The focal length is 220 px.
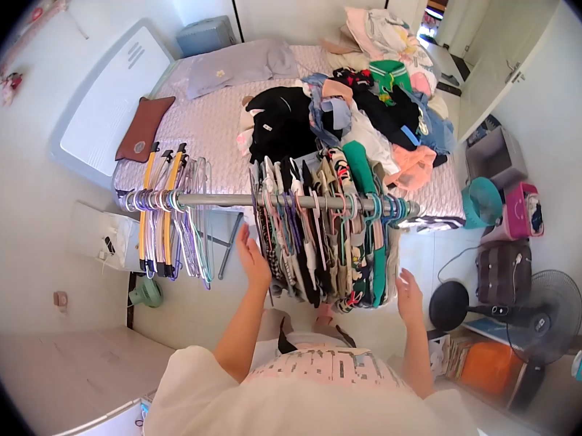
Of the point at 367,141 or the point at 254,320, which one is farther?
the point at 367,141

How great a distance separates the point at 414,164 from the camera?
0.863m

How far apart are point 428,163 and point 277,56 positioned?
103.5cm

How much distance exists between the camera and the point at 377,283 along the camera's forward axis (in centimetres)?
51.3

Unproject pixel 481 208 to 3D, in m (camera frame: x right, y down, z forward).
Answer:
(1.306, -0.068, 1.118)

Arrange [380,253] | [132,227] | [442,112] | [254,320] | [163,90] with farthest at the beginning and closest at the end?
[163,90] → [132,227] → [442,112] → [380,253] → [254,320]

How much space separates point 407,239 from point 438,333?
66.8 cm

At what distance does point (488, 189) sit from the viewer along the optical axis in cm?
102.7

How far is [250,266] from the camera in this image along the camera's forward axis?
47.4cm

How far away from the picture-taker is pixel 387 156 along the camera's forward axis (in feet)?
2.898

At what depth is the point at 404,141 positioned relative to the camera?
33.78 inches

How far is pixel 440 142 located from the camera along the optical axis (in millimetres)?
889

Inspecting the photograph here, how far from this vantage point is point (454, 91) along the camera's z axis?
4.758 feet

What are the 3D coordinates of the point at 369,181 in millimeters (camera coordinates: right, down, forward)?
(188, -87, 507)

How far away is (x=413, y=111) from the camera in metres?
0.822

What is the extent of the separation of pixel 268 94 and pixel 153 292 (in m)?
1.248

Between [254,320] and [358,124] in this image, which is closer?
[254,320]

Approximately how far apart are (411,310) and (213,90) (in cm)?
137.4

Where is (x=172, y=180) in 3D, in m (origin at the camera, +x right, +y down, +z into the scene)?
(-0.339, -0.106, 0.567)

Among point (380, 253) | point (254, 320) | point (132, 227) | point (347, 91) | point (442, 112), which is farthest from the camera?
point (132, 227)

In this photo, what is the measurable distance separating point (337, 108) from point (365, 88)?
9.89 inches

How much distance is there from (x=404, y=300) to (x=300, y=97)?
2.764 feet

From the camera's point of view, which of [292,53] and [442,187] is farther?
[292,53]
